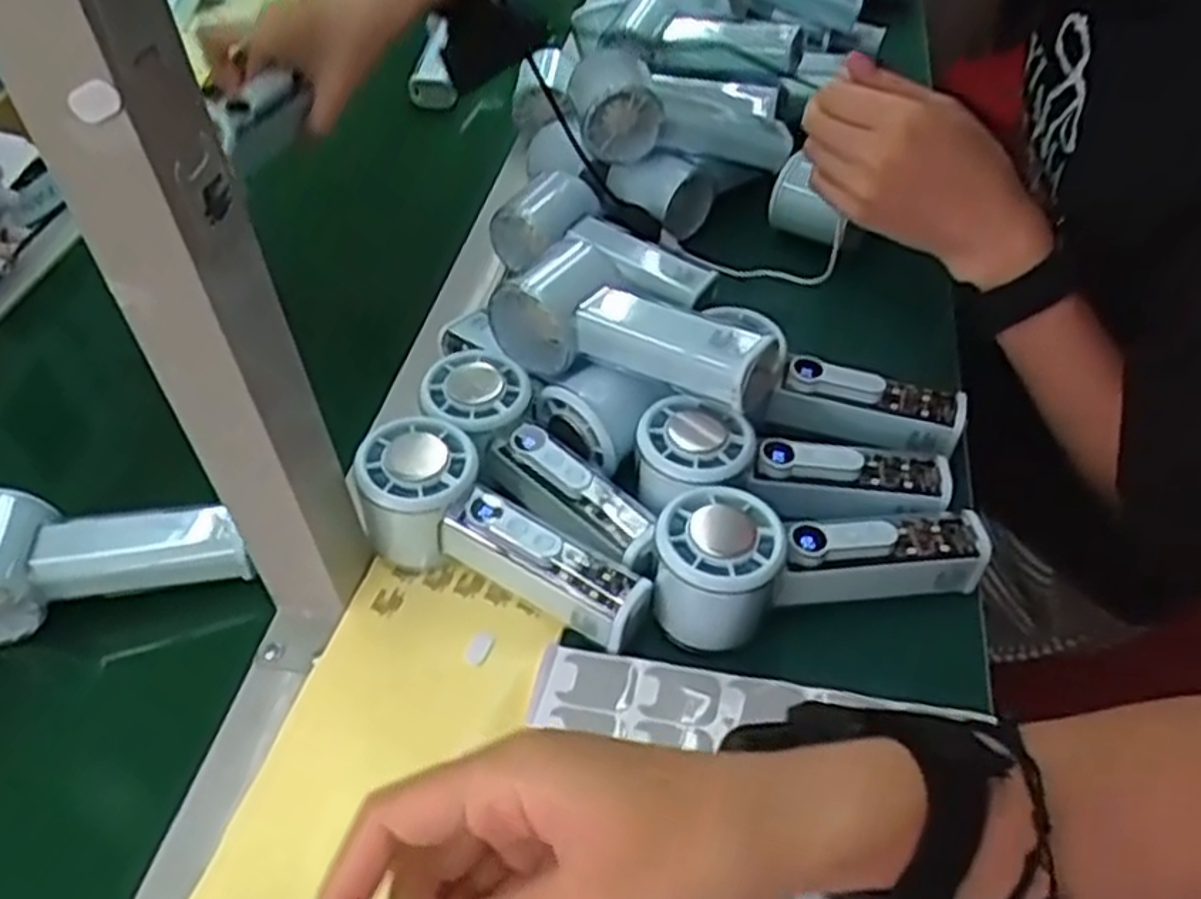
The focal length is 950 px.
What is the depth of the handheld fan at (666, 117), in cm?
67.1
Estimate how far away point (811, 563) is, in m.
0.41
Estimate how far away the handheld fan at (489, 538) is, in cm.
46.2
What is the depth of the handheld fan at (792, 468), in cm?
47.3
